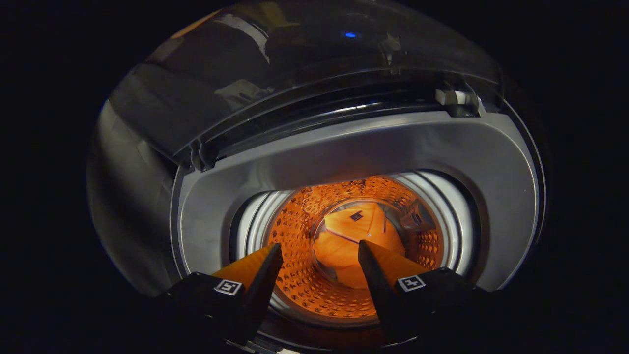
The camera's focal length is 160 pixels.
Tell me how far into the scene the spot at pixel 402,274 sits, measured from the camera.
8.1 centimetres

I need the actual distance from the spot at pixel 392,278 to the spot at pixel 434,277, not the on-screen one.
2.9 centimetres

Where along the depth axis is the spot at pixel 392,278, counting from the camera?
7.9 centimetres

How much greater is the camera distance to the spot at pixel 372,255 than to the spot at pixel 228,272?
3.1 centimetres

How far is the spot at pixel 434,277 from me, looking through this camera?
6.0 centimetres

